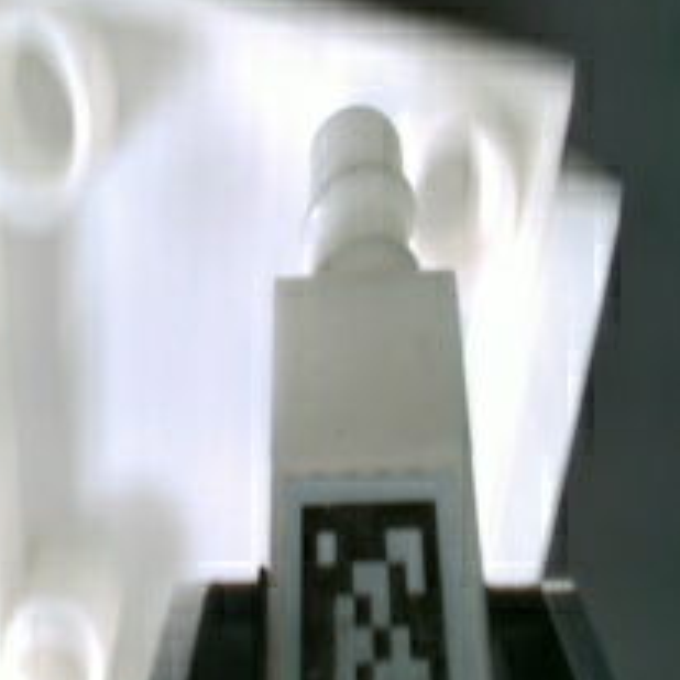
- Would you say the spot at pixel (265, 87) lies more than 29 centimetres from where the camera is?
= no
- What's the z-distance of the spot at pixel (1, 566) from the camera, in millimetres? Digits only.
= 189
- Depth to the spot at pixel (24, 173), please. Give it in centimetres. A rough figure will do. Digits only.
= 16
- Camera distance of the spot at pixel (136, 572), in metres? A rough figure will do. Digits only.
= 0.20
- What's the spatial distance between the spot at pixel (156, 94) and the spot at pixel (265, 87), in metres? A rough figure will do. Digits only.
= 0.03
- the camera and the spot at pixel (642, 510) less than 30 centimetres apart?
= yes
